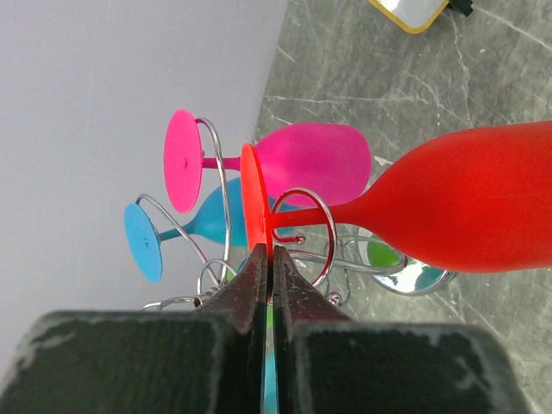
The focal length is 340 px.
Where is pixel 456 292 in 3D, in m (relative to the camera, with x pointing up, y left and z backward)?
(-0.108, -0.234, -0.432)

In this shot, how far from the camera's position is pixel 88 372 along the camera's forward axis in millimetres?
31

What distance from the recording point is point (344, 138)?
30.2cm

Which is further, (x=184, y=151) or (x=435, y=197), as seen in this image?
(x=184, y=151)

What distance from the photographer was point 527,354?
38.3cm

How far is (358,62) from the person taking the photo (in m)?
0.514

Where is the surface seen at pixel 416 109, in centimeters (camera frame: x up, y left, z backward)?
(13.6, -19.2, -45.7)

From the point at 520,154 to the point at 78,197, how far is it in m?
0.547

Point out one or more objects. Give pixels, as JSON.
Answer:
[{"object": "pink glass", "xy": [315, 164]}, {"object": "blue glass", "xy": [142, 241]}]

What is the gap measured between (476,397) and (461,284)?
46.2 cm

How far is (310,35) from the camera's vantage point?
1.880ft

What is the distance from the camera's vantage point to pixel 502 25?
0.383 meters

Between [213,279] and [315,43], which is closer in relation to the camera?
[213,279]

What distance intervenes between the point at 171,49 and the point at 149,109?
3.77 inches

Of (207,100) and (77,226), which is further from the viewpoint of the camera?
(207,100)

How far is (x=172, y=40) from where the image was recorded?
0.506 metres

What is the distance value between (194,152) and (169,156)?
4.0 centimetres

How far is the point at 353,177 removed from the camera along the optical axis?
30.6cm
